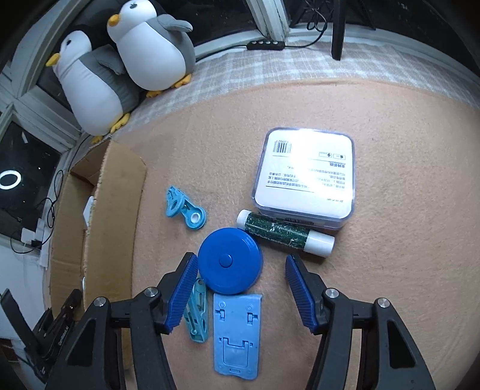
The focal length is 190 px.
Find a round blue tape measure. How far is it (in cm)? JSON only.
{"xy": [230, 259], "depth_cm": 12.8}
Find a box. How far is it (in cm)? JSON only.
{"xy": [305, 174], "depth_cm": 11.7}
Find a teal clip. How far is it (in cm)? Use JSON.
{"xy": [177, 201], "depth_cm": 13.9}
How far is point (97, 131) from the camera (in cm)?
29.3
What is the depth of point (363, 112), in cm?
14.0
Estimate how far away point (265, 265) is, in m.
0.132
